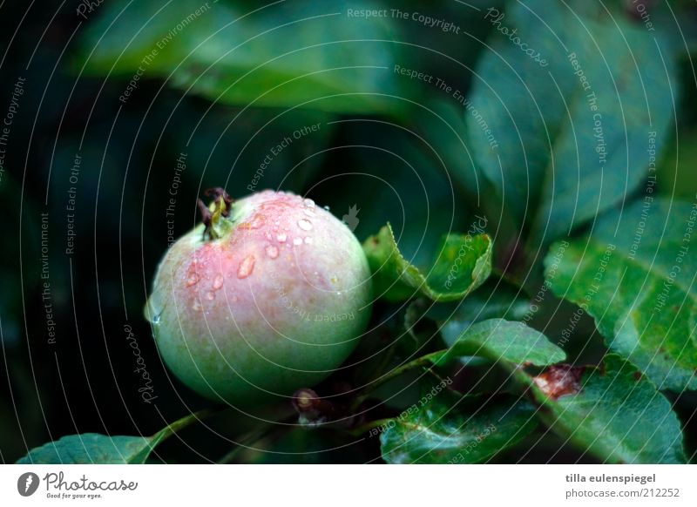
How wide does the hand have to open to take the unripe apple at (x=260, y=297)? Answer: Something like 1.9 inches.
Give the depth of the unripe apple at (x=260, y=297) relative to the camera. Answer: Its depth is about 10.1 inches.
